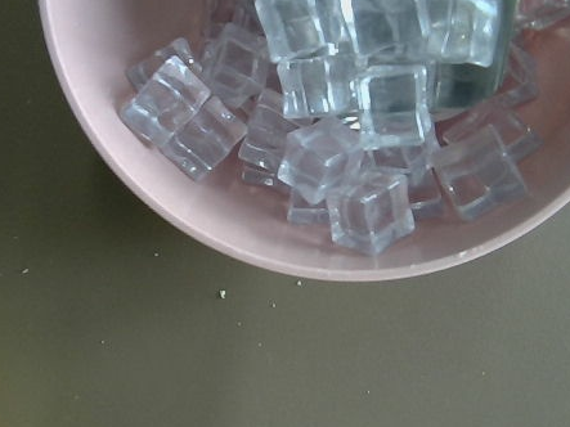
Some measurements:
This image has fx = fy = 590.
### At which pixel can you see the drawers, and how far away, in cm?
Not visible

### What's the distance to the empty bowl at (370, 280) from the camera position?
Can't see any empty bowl

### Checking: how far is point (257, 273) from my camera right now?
29 centimetres

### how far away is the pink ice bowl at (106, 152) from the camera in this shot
19 centimetres

